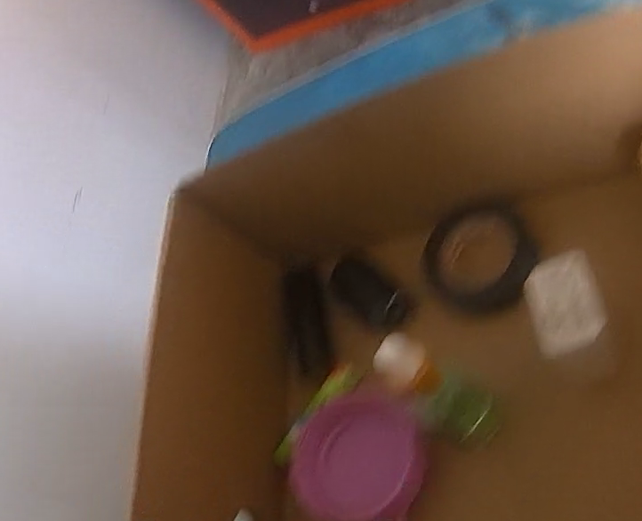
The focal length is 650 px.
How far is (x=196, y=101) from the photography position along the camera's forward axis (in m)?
1.373

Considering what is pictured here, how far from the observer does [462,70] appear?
0.292 meters

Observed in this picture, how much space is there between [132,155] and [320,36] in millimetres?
492

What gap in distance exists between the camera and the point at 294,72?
53.90 inches

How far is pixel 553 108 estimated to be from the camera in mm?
303

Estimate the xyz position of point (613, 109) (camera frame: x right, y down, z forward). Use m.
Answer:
(0.141, -0.078, 0.297)

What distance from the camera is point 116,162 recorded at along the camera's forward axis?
1133mm

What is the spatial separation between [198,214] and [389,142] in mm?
114

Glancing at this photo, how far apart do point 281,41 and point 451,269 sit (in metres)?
1.189

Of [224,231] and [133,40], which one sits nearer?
[224,231]

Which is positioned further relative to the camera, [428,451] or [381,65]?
[381,65]

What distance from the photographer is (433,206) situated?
371 mm

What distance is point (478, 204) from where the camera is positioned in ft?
1.191

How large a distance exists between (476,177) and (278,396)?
16.8cm

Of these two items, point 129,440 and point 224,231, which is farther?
point 129,440

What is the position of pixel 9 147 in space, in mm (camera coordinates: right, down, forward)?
(-470, -191, 940)

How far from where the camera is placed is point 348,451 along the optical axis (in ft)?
1.110

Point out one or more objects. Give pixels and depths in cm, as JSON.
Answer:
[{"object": "white flat charger", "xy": [568, 307], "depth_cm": 27.0}, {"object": "open brown cardboard box", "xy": [228, 350], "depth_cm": 35.7}, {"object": "white cap", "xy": [400, 358], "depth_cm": 25.5}, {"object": "pink round lid", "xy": [358, 461], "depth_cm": 33.2}]
